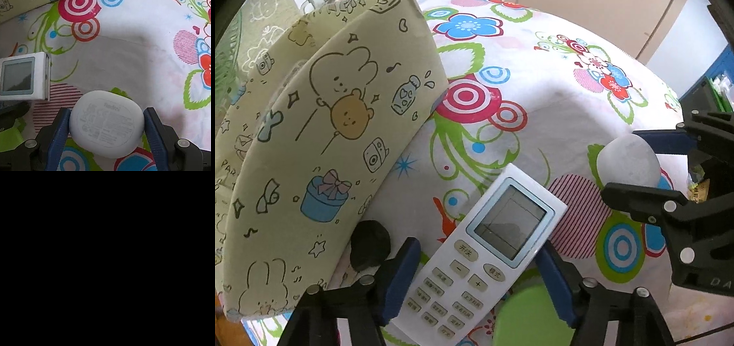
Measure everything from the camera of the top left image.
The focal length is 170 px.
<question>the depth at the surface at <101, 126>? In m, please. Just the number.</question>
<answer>0.101</answer>
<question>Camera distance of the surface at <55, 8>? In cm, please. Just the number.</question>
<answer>17.0</answer>
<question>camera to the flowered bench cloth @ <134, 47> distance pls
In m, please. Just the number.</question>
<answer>0.152</answer>
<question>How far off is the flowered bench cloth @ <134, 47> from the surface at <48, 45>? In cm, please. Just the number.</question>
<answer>8.8</answer>
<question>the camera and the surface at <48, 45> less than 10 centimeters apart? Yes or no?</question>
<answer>No.</answer>
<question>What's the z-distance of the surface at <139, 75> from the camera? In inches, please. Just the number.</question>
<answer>5.8</answer>
